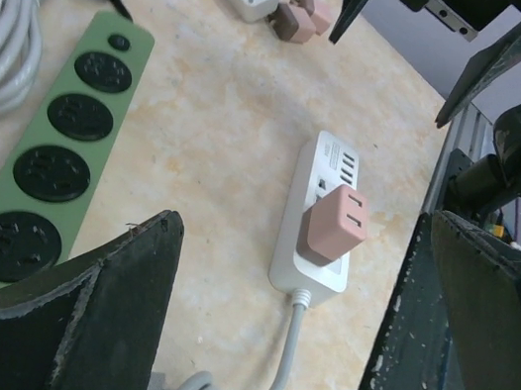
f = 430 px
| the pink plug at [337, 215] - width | 0.041 metres |
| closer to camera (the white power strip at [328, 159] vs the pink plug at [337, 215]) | The pink plug |
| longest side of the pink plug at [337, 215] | 0.058 metres |
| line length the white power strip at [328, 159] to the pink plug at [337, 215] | 0.111 metres |
